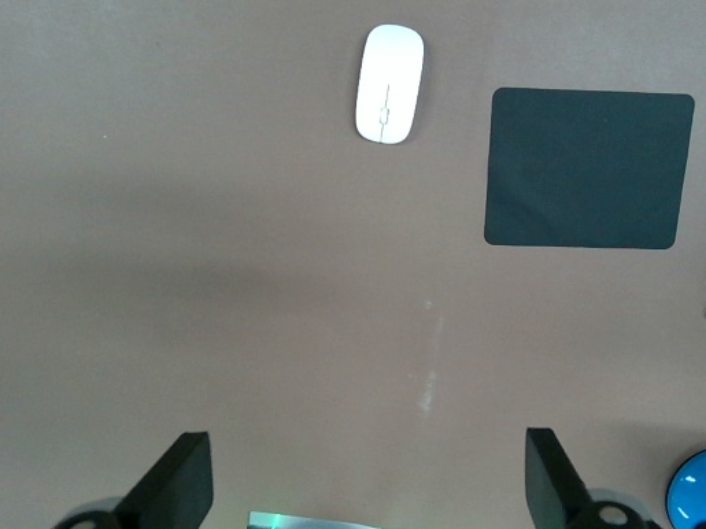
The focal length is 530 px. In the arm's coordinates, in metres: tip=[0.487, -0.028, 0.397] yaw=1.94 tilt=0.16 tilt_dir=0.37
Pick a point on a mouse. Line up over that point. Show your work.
Mouse: at (392, 60)
Going straight down, the gripper lands at: (394, 201)
Error right in the picture ≈ 0.003 m
Error up in the picture ≈ 0.139 m
Picture right, in the arm's axes = (cos(yaw), sin(yaw)) = (cos(1.94), sin(1.94)) = (-0.361, 0.933)
Picture up, in the arm's axes = (-sin(yaw), cos(yaw)) = (-0.933, -0.361)
Move = error right × picture right + error up × picture up = 0.003 × (-0.361, 0.933) + 0.139 × (-0.933, -0.361) = (-0.131, -0.047) m
New position = tip + move = (0.487, -0.028) + (-0.131, -0.047) = (0.356, -0.075) m
Length of the move = √((-0.131)² + (-0.047)²) = 0.139 m
Already lined up (within 0.02 m)? 0.139 ≥ 0.02, so no
